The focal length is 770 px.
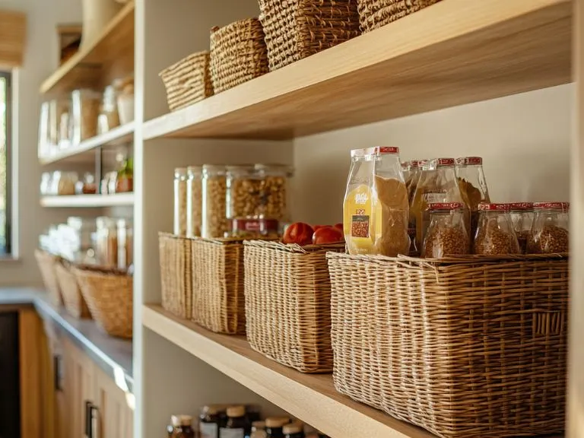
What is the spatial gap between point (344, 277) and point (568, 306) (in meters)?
0.28

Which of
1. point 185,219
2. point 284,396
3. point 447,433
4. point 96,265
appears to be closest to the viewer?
point 447,433

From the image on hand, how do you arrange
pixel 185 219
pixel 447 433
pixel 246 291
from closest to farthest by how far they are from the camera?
pixel 447 433, pixel 246 291, pixel 185 219

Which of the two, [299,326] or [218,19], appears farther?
[218,19]

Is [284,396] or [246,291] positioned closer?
[284,396]

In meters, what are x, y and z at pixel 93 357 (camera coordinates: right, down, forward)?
(-0.63, 0.43, 2.42)

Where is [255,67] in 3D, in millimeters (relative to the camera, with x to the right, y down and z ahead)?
(-63, -257, 1306)

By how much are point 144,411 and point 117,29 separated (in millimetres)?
1268

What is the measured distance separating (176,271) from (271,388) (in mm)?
571

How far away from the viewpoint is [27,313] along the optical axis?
3.50 metres

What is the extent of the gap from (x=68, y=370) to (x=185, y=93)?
176 centimetres

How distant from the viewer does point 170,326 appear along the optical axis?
167 centimetres

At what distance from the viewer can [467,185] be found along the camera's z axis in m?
1.04

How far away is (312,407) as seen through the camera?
107cm

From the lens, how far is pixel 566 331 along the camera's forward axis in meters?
0.86

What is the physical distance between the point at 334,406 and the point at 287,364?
228 mm

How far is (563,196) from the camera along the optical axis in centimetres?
112

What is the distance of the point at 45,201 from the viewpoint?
3.93m

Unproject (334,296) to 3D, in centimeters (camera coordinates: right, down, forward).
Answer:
(6, 10, 103)

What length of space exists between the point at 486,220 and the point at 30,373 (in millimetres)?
3045

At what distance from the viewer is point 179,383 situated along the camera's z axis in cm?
191

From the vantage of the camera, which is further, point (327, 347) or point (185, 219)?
point (185, 219)

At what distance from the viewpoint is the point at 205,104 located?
146 centimetres
